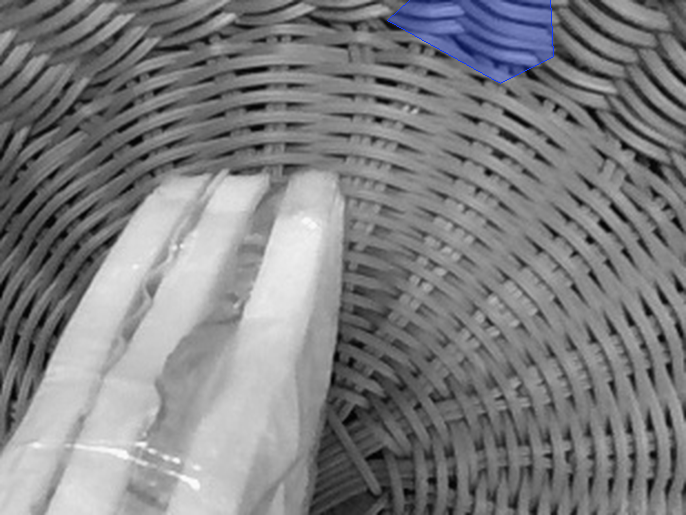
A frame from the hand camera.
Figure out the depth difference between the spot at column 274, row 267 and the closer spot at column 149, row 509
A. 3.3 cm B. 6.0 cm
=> A
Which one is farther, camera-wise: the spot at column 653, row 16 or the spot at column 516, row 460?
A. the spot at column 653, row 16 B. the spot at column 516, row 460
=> B
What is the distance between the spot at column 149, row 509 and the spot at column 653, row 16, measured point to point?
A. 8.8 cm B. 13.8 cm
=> B
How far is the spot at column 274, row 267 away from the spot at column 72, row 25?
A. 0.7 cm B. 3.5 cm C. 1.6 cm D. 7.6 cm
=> D
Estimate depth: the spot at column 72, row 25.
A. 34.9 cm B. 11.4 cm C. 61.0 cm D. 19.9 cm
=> D
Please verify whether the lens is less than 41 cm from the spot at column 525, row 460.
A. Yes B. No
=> A
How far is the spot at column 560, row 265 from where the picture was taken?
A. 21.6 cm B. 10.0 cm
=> A
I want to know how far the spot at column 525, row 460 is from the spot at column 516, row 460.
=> 0.2 cm.
